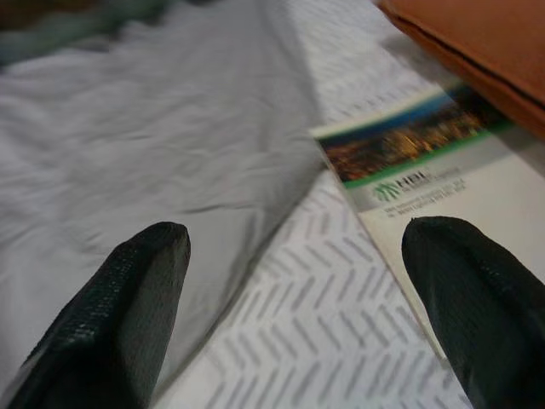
d(the point at (73, 244), the booklet at pixel (430, 196)) = 381 mm
distance to the booklet at pixel (430, 196) minus distance to the point at (111, 304) = 269 mm
the point at (385, 69) distance to camera = 489 mm
measured depth of the point at (198, 319) = 301 mm
the point at (73, 244) depth (from camera) = 382 mm
Euclidean distance the point at (295, 337) to the point at (385, 69) = 390 mm
